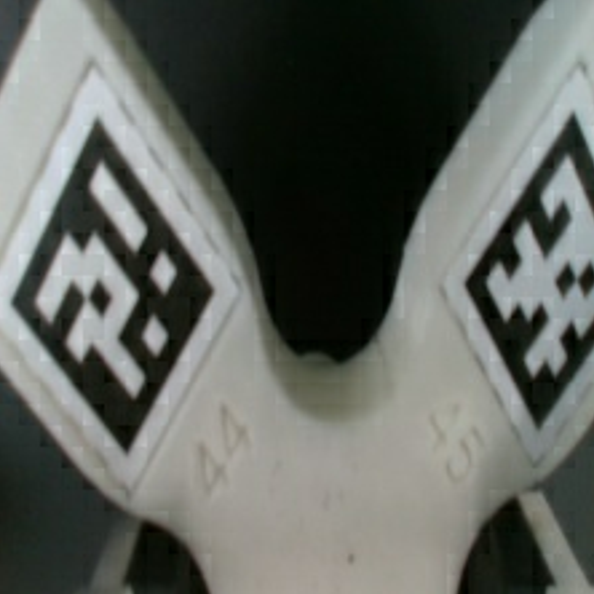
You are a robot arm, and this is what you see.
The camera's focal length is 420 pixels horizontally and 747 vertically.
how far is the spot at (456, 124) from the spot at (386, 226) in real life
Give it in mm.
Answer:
20 mm
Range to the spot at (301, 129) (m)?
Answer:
0.095 m
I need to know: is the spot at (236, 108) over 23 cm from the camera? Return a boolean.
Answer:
False
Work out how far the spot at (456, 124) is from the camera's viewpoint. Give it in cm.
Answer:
9.6 cm
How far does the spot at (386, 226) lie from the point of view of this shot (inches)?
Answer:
3.9 in
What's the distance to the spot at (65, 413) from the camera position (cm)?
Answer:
6.2 cm
